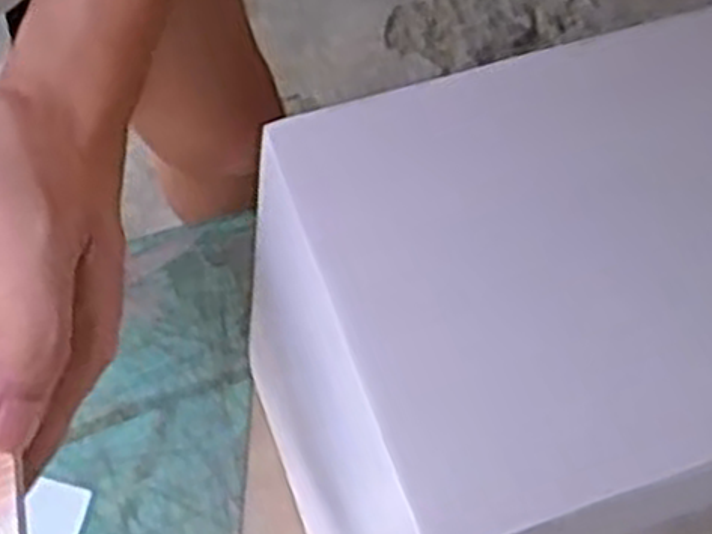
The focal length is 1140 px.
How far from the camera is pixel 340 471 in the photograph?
354mm

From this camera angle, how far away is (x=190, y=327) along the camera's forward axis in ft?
1.671

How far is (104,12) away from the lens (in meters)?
0.333

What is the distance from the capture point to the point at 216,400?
0.496 meters

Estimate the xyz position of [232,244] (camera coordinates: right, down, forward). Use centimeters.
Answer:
(-5.7, -1.1, 52.2)

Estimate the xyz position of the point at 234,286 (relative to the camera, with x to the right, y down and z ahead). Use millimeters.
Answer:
(-56, 8, 516)

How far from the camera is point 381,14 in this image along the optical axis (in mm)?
1406

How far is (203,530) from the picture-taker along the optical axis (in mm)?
478

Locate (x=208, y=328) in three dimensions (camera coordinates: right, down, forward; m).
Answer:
(-0.066, 0.027, 0.509)

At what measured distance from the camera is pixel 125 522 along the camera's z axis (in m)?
0.476

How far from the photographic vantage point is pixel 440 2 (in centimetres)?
141.1

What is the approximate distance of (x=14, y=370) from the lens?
0.299 meters
